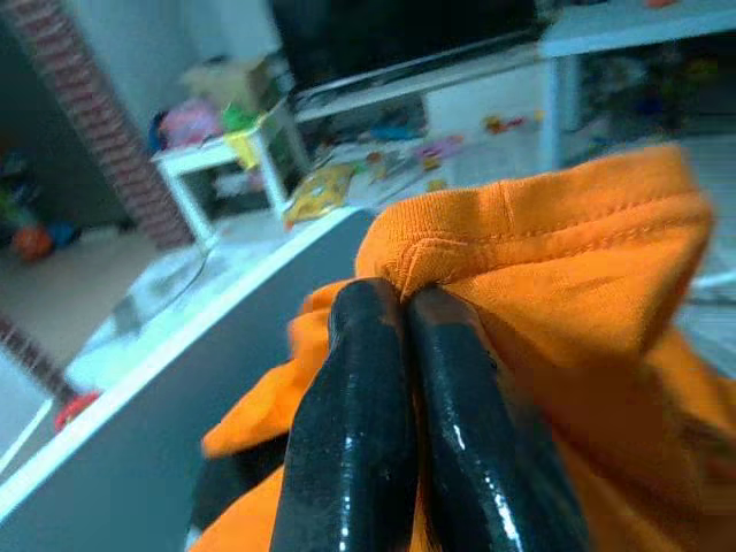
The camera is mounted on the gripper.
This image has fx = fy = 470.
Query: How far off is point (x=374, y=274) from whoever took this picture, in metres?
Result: Around 0.10 m.
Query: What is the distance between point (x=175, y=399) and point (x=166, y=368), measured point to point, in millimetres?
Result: Approximately 22 mm.
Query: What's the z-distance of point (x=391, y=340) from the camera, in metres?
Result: Roughly 0.07 m.
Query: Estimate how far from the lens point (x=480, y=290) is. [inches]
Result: It's roughly 4 in from the lens.
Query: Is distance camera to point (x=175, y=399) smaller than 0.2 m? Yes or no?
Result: no
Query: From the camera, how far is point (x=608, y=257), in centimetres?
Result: Depth: 10 cm.
